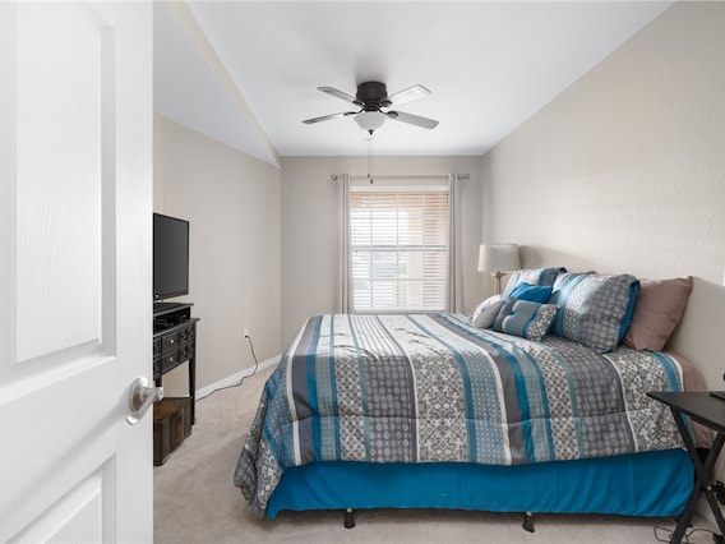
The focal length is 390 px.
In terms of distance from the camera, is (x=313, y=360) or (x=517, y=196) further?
(x=517, y=196)

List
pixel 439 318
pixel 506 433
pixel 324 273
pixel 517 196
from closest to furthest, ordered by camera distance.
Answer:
pixel 506 433
pixel 439 318
pixel 517 196
pixel 324 273

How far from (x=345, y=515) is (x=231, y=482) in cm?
73

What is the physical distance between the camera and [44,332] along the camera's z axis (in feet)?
1.81

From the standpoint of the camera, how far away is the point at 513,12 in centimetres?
221

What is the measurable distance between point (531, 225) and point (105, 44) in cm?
376

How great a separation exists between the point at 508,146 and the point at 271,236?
9.65 ft

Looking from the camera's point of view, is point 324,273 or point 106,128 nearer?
point 106,128

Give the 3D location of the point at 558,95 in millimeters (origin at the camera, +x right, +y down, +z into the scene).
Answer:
(1619, -1466, 3266)

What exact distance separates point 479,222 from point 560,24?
9.52 ft

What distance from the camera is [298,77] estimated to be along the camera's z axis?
2.87 m

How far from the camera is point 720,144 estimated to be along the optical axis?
1902mm

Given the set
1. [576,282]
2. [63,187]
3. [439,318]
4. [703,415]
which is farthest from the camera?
[439,318]

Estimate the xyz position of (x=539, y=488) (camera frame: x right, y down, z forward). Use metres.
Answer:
(0.84, 1.03, 1.88)

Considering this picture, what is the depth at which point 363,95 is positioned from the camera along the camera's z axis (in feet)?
9.73

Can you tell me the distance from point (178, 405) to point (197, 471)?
49 centimetres

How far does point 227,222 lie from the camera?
13.1 feet

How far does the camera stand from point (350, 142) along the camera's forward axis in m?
4.44

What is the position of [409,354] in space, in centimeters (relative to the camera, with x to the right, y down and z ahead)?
(24, 42, 199)

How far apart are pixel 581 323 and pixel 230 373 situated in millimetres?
3243

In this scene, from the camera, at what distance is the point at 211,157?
3717 millimetres

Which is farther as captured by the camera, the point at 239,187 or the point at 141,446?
the point at 239,187

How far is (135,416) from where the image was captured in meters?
0.75
